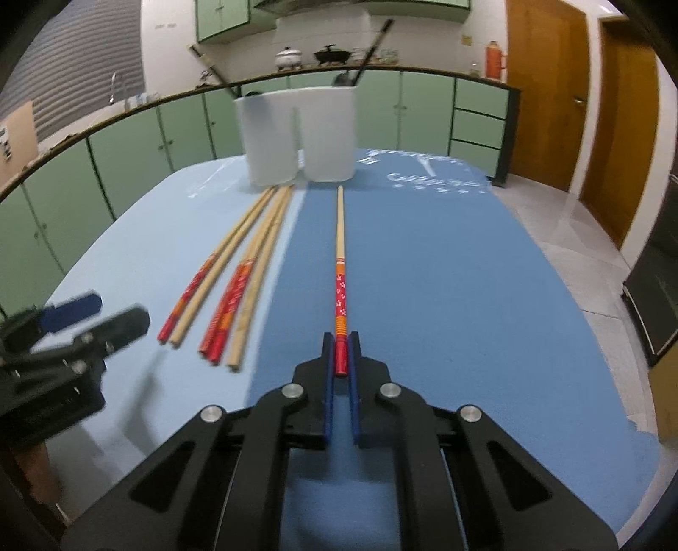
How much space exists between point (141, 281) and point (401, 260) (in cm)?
23.1

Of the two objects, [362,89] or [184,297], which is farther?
[362,89]

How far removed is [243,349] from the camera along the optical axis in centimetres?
14.0

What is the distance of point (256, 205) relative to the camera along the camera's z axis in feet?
0.886

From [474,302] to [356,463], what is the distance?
12.7cm

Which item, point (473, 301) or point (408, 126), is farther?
point (408, 126)

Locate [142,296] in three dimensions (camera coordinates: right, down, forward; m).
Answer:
(-0.169, 0.016, 0.174)

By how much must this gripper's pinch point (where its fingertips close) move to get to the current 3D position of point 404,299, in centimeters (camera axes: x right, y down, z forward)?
(4.1, -2.2, 3.8)

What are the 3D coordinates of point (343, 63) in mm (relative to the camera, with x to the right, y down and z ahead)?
(32, -1702, 1553)

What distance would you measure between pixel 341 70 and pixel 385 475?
2.003 metres

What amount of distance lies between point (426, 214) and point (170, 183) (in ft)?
1.436

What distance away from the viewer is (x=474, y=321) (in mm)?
150

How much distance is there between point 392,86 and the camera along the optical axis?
1377 millimetres

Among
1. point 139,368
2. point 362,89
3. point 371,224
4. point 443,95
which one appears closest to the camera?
point 139,368

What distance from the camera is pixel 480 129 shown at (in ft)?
4.478

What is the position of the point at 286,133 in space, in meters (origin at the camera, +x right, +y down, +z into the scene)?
(-0.065, -0.175, 0.278)

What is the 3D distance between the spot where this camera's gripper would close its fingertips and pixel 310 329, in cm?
3.0

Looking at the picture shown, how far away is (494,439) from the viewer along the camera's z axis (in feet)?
0.160

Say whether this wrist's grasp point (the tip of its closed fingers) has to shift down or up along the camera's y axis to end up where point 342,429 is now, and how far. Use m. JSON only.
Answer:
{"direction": "down", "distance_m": 0.034}

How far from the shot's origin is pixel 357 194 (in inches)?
11.16

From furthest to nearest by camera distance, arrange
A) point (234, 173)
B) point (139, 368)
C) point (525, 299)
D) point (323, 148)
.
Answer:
point (234, 173) > point (323, 148) > point (525, 299) > point (139, 368)

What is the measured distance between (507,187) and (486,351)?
2.037 m

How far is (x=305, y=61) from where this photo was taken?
172.5 centimetres

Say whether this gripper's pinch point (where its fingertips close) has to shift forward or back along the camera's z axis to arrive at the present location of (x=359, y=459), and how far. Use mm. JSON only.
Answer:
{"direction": "back", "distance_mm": 34}

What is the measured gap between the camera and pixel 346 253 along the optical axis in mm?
204

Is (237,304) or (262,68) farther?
(262,68)

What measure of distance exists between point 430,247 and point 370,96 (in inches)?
69.52
